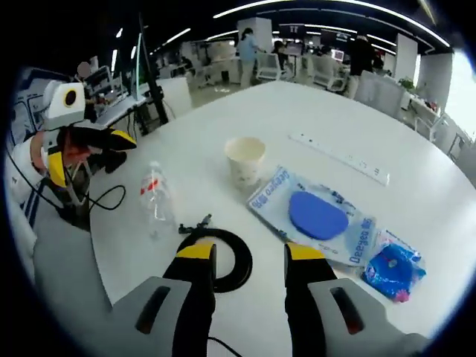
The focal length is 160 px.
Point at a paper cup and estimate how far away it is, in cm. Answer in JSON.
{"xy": [245, 152], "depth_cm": 27.2}
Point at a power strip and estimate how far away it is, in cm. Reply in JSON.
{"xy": [379, 175], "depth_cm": 28.3}
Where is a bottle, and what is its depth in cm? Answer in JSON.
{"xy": [156, 198], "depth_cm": 23.2}
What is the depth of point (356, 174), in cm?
29.4
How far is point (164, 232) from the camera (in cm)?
23.9
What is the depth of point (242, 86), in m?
3.33
